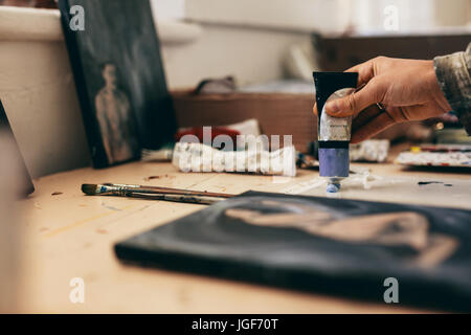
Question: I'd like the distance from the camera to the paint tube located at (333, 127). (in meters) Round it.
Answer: 0.95 m

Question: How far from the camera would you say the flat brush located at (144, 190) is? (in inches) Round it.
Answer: 38 in

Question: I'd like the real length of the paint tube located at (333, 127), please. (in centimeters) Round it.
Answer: 14 cm

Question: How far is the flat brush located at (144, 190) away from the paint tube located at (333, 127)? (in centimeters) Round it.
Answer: 24 cm

